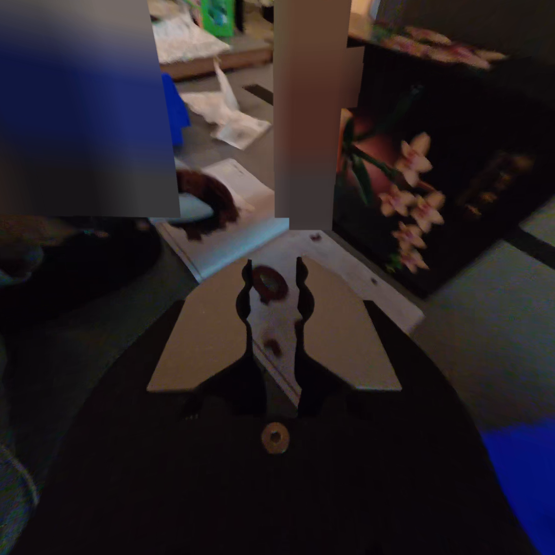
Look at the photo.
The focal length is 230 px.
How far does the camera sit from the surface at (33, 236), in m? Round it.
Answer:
Roughly 0.19m.
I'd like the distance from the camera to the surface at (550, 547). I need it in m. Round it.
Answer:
I'd estimate 0.12m.
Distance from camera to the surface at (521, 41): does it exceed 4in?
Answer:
yes
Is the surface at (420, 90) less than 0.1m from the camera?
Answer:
no
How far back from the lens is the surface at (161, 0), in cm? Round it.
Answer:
I'd estimate 92cm.
